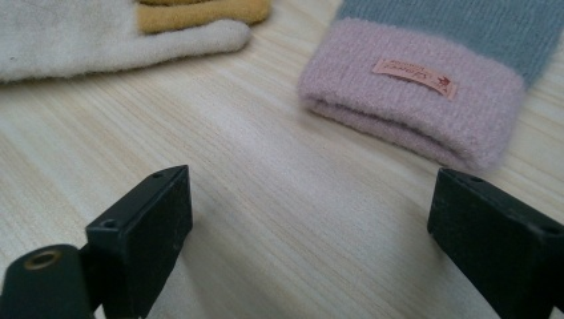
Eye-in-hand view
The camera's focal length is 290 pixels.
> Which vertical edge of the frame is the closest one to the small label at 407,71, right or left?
right
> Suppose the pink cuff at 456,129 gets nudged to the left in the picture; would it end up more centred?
yes
